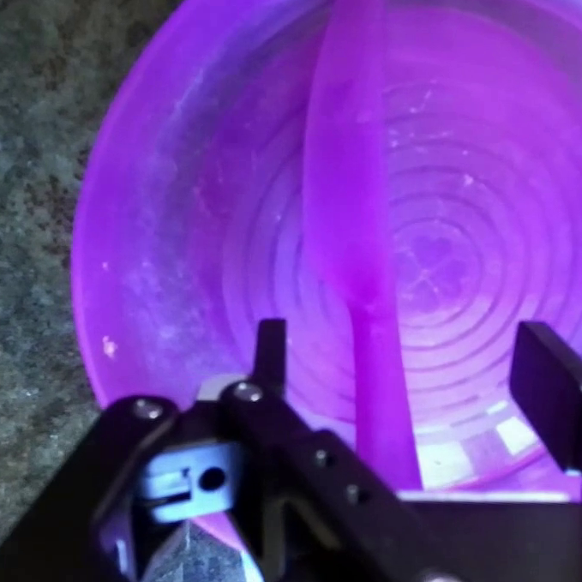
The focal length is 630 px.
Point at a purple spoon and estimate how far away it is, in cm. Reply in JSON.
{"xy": [349, 243], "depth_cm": 16.2}
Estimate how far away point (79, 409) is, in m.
0.236
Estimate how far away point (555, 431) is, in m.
0.139
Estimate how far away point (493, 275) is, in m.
0.179
